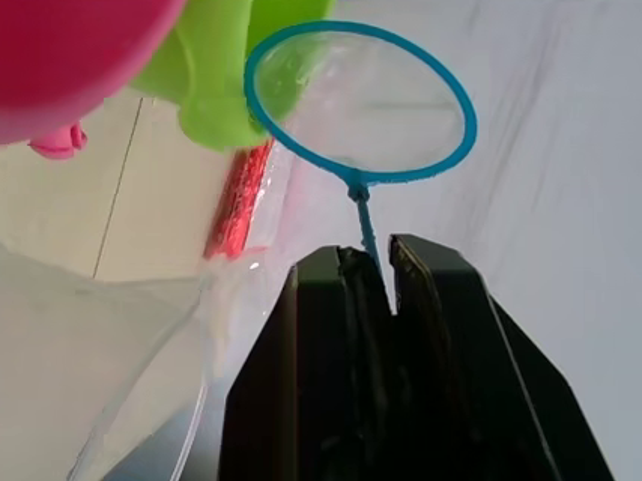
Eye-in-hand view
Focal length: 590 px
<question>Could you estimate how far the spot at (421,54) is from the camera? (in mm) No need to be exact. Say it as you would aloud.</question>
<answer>Two hundred eleven millimetres</answer>
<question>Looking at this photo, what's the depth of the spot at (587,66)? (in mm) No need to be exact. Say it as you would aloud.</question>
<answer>Six hundred forty-eight millimetres</answer>
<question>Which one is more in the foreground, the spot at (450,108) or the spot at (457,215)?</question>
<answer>The spot at (450,108)</answer>
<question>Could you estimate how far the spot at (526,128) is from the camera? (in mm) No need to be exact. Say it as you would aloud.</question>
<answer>Six hundred fifty-four millimetres</answer>
